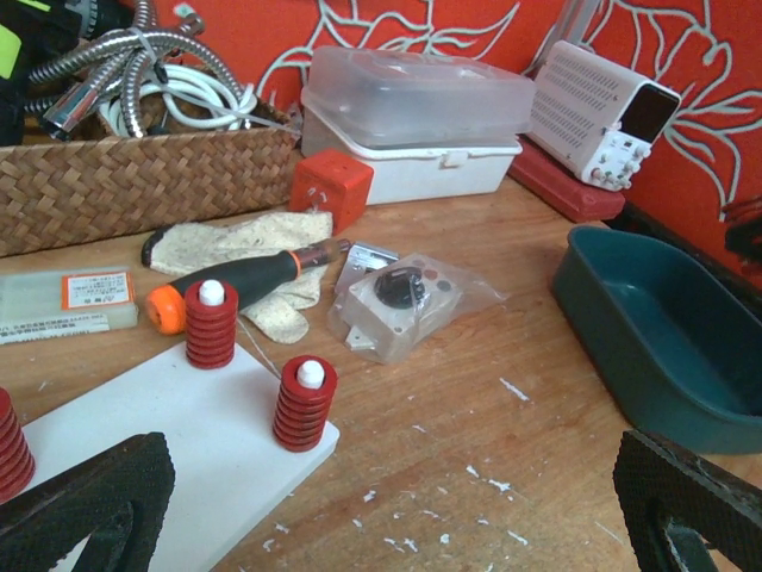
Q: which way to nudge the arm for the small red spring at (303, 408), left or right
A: left
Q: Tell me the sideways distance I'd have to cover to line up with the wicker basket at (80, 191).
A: left: 228 millimetres
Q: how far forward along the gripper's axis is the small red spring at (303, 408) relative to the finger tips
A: 119 millimetres
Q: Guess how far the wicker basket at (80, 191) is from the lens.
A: 334 millimetres
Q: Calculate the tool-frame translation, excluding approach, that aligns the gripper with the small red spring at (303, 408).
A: left: 47 millimetres; down: 87 millimetres
